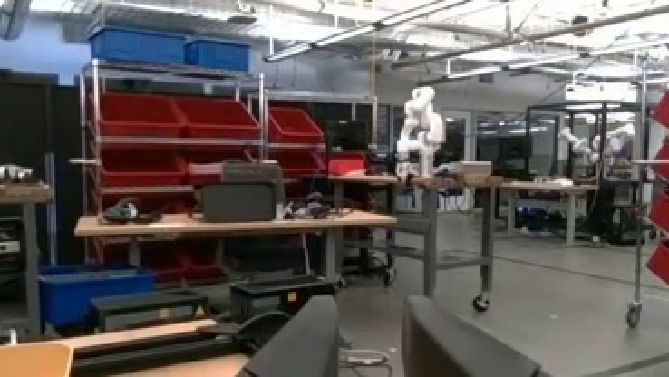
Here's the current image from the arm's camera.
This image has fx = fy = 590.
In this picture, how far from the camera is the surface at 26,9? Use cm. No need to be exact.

421 centimetres

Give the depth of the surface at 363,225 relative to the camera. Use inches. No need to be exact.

131 inches

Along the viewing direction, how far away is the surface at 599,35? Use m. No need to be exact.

5.52 metres

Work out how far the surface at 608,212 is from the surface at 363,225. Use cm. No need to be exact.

365 centimetres

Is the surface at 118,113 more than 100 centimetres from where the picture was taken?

yes

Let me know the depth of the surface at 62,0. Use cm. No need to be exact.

435 centimetres

